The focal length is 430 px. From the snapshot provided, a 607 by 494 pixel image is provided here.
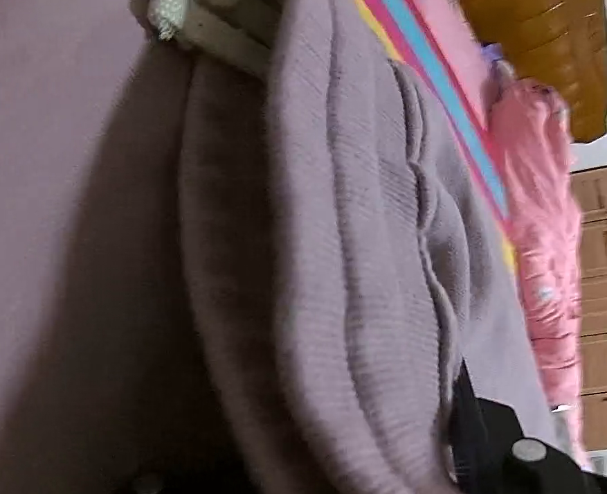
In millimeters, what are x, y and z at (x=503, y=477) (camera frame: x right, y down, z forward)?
(37, 45, 68)

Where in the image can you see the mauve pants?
(335,254)

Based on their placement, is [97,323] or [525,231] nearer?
[97,323]

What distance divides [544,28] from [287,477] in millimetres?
1836

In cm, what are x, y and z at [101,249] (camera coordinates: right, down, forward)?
(-4.7, 0.0, 9.0)

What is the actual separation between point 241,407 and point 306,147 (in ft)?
0.16

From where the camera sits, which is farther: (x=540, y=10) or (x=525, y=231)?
(x=540, y=10)

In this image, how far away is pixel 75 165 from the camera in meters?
0.09

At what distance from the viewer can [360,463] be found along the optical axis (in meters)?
0.06

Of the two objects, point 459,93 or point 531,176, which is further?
point 531,176

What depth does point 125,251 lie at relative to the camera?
0.09m

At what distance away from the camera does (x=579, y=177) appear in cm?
256.1

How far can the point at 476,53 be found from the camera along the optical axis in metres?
1.30

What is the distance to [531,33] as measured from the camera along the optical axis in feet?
4.54

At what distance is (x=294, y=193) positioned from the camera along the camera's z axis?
0.07 m

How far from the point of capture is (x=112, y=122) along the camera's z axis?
95mm

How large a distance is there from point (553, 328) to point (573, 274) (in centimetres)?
36.8

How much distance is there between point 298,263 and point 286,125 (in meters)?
0.03
